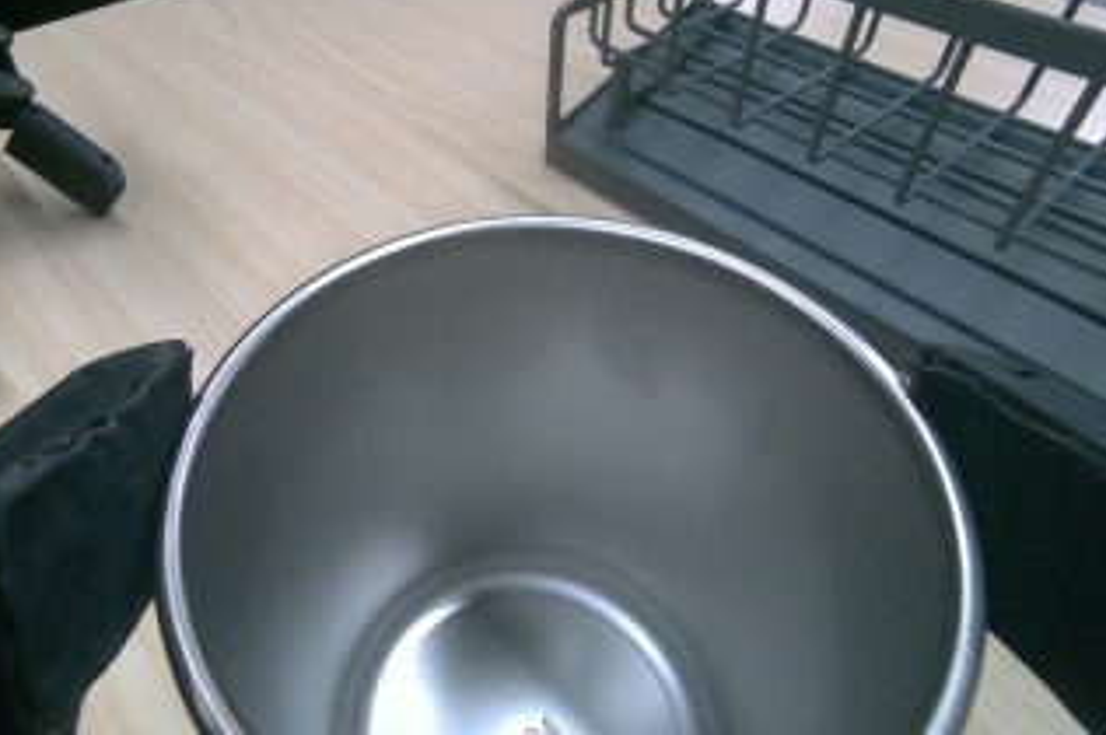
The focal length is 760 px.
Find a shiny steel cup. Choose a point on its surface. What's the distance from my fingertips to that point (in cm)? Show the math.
Where the fingertips would meet: pixel (535, 359), depth ≈ 11.2 cm
Shiny steel cup: pixel (565, 509), depth ≈ 11.2 cm
Forward = object depth - fingertip depth = 11.2 - 11.2 = 0.0 cm
Right of the fingertips ≈ 0.5 cm
Down from the fingertips ≈ 2.2 cm
Distance = √(forward² + right² + down²) = √(0.0² + 0.5² + 2.2²) = 2.3 cm
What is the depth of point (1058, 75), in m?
0.35
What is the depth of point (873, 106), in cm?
27.7
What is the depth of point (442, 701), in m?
0.10
